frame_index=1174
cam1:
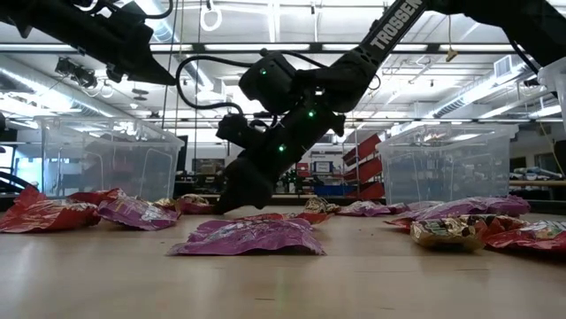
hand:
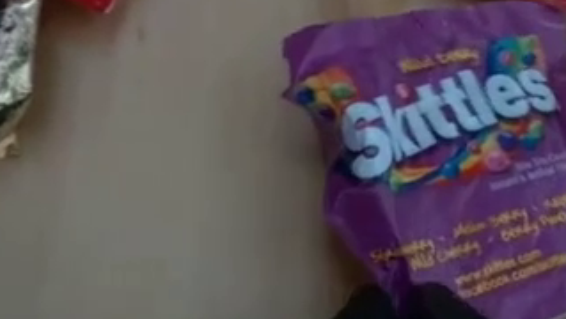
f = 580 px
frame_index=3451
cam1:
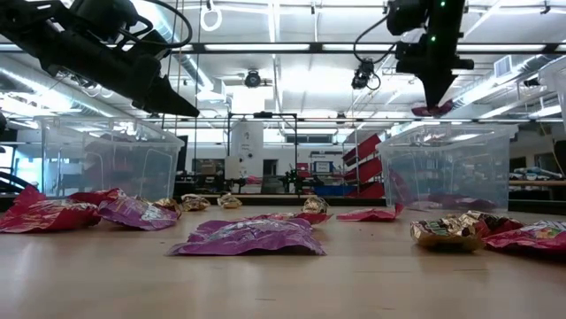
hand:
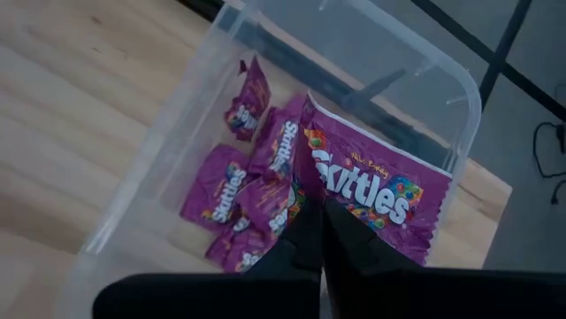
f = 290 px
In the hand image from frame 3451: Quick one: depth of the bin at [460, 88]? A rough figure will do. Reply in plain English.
Measured from the camera, the bin at [460, 88] is 0.21m away.
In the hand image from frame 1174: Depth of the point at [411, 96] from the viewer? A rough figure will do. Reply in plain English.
The camera sees the point at [411, 96] at a depth of 0.12m.
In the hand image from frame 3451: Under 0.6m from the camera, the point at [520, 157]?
No.
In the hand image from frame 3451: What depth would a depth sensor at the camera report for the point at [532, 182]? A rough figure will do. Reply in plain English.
The point at [532, 182] appears at a camera distance of 1.49m.
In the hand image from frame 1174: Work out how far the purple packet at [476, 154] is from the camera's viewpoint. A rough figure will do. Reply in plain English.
The depth at the purple packet at [476, 154] is 0.12m.
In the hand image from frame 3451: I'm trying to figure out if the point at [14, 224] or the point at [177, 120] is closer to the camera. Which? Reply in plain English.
Out of the point at [14, 224] and the point at [177, 120], closest to the camera is the point at [177, 120].
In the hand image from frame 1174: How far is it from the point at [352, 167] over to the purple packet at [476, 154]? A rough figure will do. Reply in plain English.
The actual distance between the point at [352, 167] and the purple packet at [476, 154] is close to 0.03m.
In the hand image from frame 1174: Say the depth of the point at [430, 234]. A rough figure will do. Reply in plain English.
Along the camera's viewing axis, the point at [430, 234] is 0.11m out.
